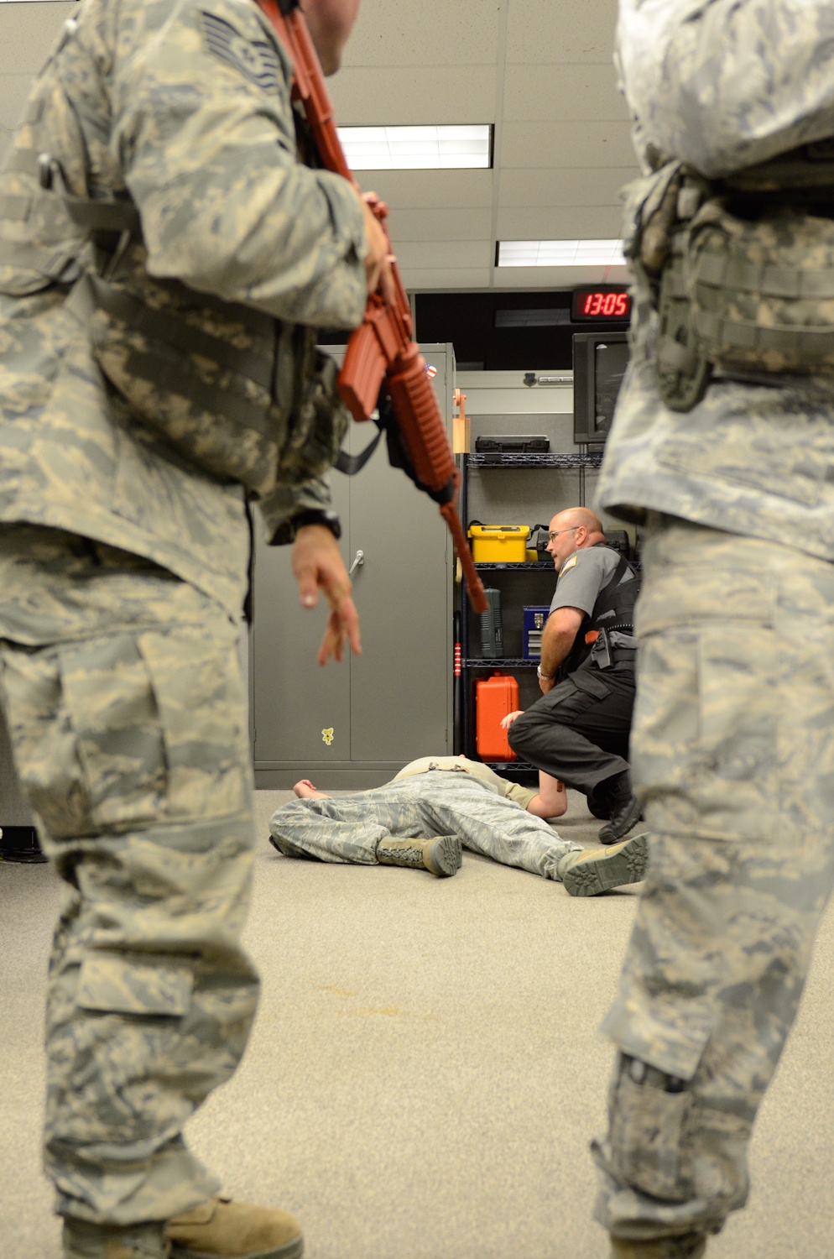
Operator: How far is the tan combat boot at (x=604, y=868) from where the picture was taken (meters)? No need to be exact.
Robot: approximately 4.02 meters
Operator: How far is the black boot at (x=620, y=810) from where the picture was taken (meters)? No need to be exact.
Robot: approximately 4.84 meters
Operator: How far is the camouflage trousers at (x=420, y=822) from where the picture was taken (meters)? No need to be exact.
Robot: approximately 4.56 meters
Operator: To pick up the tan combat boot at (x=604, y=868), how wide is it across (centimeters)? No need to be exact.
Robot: approximately 11 centimeters
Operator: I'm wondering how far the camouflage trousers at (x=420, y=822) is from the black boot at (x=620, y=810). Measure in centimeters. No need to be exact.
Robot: approximately 66 centimeters
